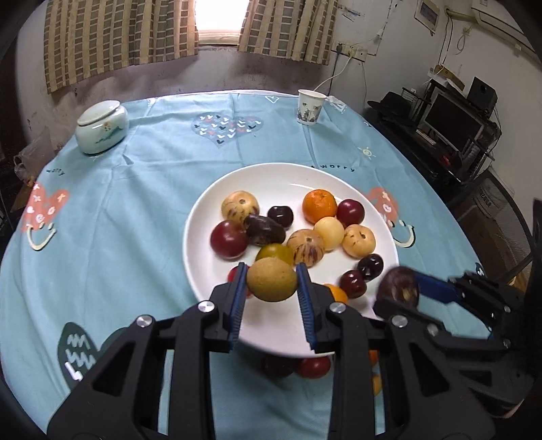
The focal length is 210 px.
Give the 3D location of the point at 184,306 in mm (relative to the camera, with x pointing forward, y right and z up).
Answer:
(184, -87, -93)

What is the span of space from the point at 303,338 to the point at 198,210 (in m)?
0.178

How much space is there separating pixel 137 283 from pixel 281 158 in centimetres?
30.9

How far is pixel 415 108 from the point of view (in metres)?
1.063

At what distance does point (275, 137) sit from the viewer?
1.387 ft

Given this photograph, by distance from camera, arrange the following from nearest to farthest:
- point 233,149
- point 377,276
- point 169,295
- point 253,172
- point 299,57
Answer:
point 169,295 → point 377,276 → point 253,172 → point 233,149 → point 299,57

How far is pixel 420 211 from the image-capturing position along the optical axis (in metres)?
0.334

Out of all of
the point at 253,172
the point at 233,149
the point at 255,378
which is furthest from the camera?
the point at 233,149

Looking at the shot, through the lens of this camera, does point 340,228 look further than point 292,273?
Yes

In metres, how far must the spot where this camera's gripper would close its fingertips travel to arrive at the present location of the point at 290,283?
0.026

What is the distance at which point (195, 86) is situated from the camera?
0.880m

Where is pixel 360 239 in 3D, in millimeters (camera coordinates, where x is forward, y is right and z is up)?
(233, 108, -29)

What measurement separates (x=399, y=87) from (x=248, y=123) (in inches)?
51.88

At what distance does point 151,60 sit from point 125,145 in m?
0.612

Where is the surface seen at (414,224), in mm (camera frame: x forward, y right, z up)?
(315, 263, -19)

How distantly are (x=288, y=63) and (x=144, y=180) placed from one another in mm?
1023

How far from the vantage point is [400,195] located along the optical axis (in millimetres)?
356

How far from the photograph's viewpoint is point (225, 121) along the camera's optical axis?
44.1 cm

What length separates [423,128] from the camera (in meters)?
1.176

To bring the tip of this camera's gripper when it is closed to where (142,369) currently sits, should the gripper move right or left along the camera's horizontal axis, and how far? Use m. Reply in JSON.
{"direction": "left", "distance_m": 0.040}

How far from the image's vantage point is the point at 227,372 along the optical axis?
149 mm

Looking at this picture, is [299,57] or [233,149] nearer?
[233,149]

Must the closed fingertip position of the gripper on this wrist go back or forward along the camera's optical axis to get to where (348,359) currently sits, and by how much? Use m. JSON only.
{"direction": "back", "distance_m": 0.080}

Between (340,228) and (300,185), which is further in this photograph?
(300,185)

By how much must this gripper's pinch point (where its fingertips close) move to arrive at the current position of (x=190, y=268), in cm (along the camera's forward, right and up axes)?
(5.0, -7.5, -1.5)

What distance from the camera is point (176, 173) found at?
0.307 metres

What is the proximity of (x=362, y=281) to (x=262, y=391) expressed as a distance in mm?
155
